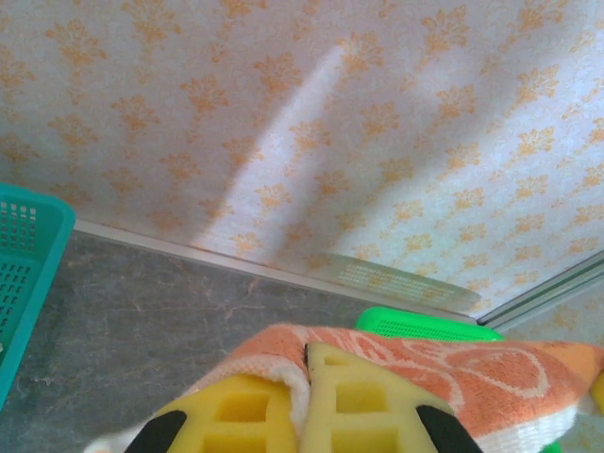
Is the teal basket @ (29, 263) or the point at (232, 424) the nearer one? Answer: the point at (232, 424)
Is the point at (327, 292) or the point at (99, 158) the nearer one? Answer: the point at (99, 158)
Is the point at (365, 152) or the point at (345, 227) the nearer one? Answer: the point at (365, 152)
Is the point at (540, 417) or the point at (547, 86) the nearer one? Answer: the point at (540, 417)
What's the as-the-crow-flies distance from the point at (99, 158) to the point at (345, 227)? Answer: ~39.3 centimetres
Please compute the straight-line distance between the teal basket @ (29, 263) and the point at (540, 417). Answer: ~59.0 centimetres
